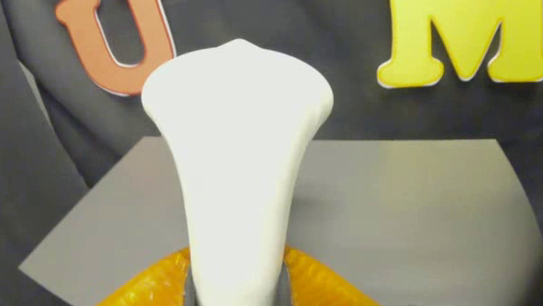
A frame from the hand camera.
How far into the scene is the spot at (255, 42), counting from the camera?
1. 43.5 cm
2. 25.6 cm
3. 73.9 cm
1.
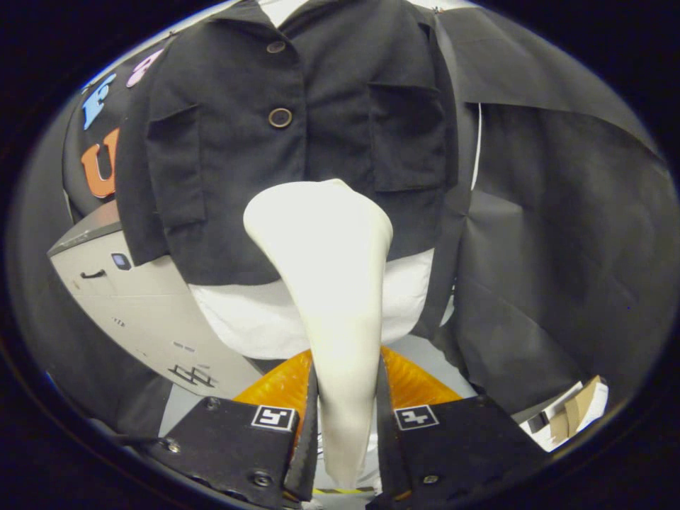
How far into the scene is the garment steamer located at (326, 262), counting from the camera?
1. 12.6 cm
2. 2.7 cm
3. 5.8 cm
1.
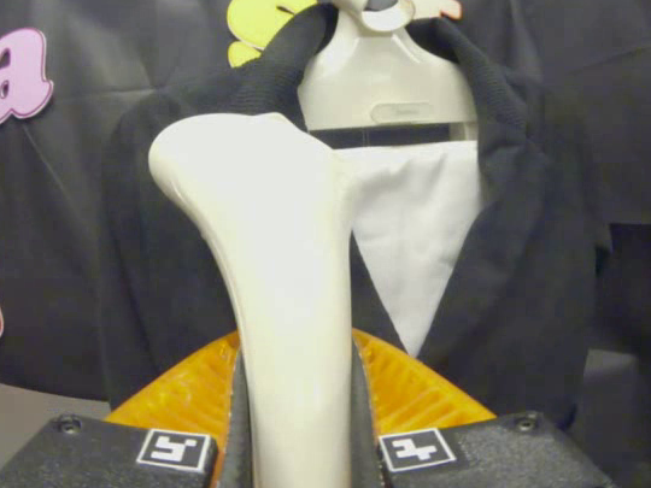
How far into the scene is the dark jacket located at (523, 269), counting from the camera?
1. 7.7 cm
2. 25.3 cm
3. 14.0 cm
2.
